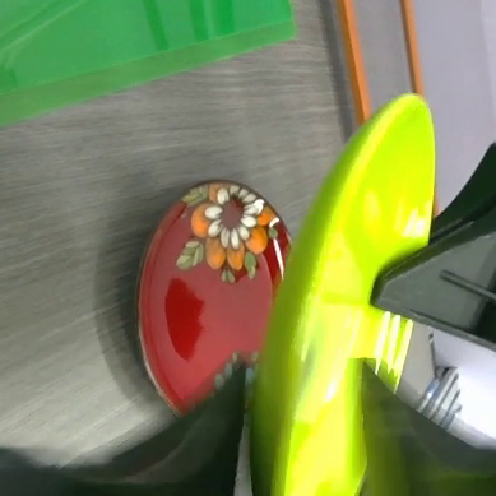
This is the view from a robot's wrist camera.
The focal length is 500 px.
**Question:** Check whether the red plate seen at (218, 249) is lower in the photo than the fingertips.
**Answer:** no

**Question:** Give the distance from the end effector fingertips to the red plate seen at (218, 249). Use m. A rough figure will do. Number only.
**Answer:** 0.19

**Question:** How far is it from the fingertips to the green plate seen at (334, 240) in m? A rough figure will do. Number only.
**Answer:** 0.06

